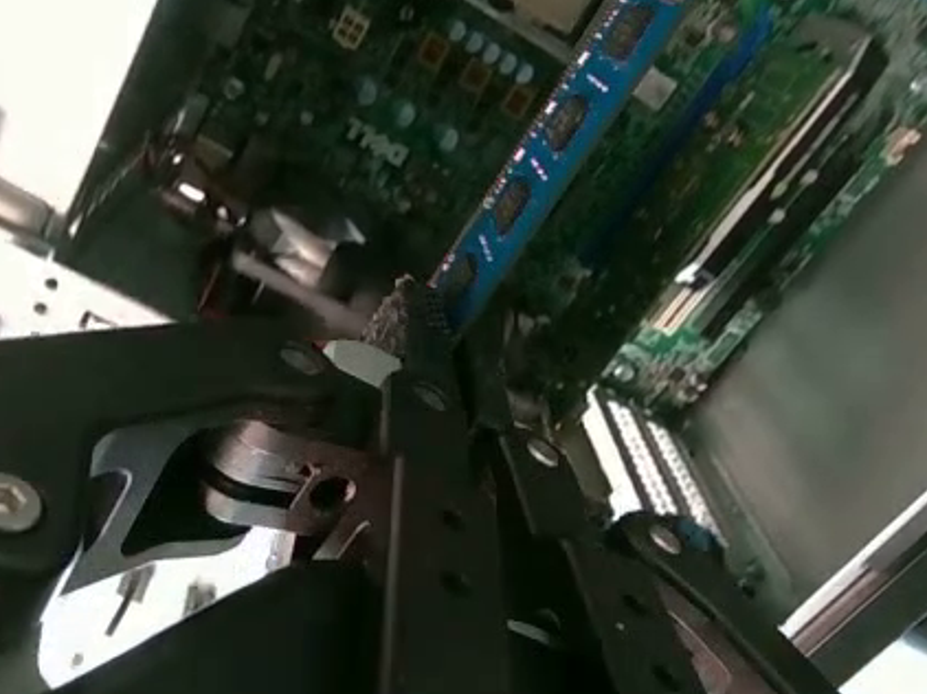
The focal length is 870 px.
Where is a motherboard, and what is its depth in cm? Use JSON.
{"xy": [605, 104], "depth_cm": 14.6}
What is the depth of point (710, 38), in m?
0.317
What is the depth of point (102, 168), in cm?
22.0
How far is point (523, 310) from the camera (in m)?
0.371
